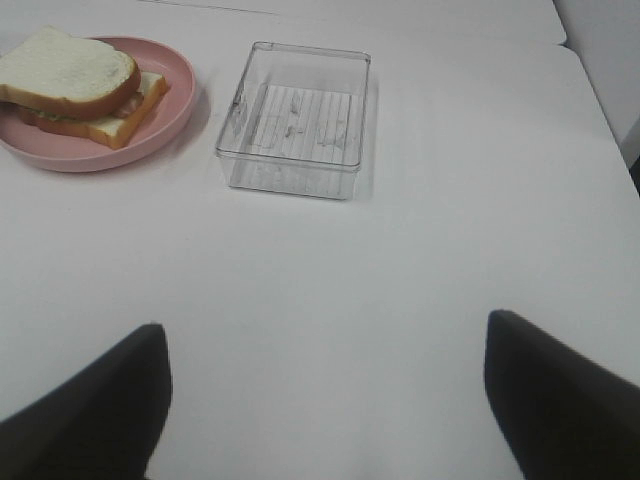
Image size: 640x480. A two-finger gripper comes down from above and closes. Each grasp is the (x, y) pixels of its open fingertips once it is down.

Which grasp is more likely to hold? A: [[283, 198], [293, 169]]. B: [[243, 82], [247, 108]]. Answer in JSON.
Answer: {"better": "A", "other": "finger_hits_object"}

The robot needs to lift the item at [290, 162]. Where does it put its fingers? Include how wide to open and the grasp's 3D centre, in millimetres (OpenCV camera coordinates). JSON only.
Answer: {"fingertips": [[216, 109], [264, 115]], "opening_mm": 51, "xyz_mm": [-84, -116, 527]}

